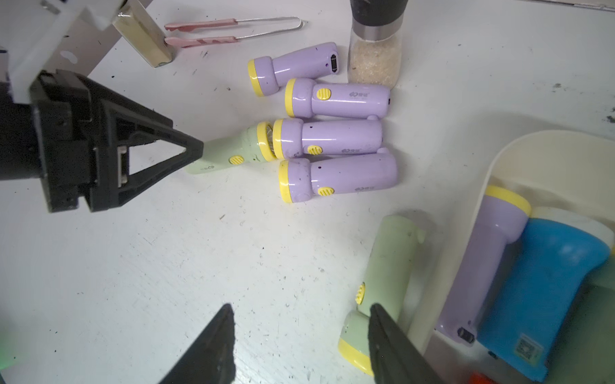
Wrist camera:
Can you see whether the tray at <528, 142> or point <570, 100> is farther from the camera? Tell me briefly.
The farther one is point <570, 100>.

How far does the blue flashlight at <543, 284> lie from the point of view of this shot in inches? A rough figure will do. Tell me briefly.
Approximately 7 inches.

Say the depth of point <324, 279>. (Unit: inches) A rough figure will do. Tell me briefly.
About 10 inches.

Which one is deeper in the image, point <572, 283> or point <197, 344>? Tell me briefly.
Point <572, 283> is the more distant one.

